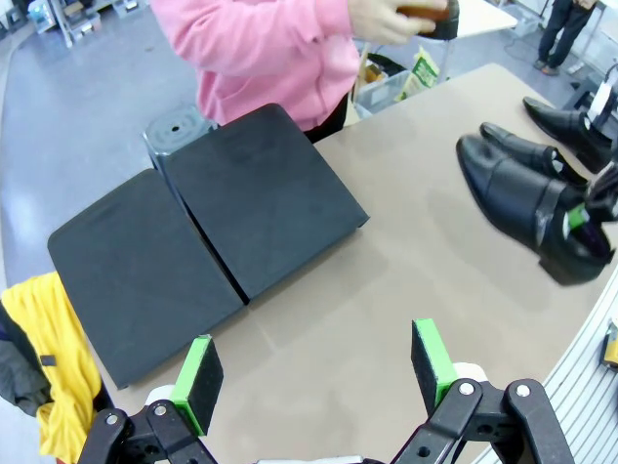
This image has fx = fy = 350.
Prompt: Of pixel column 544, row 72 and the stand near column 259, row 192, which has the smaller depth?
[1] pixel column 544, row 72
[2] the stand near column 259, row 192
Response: 2

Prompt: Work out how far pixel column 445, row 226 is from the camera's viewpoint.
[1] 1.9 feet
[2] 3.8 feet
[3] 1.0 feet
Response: 1

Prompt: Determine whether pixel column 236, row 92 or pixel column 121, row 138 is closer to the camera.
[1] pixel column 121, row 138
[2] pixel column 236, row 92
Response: 2

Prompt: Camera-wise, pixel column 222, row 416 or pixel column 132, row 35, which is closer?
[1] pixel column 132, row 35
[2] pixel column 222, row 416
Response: 2

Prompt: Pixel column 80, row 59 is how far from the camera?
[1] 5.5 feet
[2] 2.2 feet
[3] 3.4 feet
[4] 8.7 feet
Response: 4

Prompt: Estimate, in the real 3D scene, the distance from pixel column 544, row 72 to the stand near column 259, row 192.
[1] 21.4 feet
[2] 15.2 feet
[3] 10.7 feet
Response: 3

